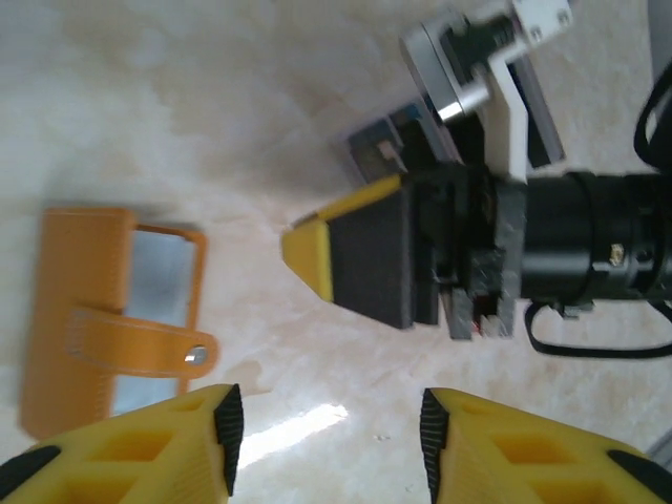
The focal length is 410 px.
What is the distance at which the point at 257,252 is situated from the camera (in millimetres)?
265

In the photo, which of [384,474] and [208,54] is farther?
[384,474]

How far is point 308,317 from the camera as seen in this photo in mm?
284

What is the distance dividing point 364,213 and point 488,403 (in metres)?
0.096

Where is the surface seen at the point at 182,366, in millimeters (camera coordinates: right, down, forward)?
(-63, 48, 177)

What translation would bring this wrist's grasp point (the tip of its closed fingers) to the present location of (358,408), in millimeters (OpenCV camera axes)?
(21, 79, 212)

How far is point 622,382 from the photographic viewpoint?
494 mm

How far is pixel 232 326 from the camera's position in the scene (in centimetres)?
25.8

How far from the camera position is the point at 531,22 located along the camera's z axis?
0.467 ft

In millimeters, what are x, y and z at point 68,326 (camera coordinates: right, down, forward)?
(-110, 30, 172)

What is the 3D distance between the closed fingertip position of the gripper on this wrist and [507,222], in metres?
0.089

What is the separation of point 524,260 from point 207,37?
21.8 cm

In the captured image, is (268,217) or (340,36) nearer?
(268,217)

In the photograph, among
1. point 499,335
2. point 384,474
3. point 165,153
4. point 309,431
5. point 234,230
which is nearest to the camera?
point 499,335

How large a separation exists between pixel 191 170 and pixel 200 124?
2.8 centimetres

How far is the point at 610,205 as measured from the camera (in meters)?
0.162

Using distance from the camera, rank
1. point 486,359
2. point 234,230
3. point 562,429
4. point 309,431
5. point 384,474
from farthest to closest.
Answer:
point 486,359 > point 384,474 > point 309,431 > point 234,230 > point 562,429

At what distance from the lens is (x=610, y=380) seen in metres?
0.481

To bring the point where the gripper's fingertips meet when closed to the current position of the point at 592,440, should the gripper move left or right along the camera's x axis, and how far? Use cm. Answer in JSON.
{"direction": "right", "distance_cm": 4.2}

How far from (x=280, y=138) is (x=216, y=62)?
0.059 m

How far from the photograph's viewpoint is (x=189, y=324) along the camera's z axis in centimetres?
23.8

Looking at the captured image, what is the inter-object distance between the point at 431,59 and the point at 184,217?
159 millimetres

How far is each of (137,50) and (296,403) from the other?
237 millimetres

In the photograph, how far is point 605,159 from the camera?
46.7 cm

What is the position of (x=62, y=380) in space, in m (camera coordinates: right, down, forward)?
(-0.113, 0.053, 0.173)

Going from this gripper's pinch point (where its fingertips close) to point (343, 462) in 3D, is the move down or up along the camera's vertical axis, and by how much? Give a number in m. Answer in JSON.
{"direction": "down", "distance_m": 0.117}

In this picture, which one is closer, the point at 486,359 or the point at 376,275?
the point at 376,275
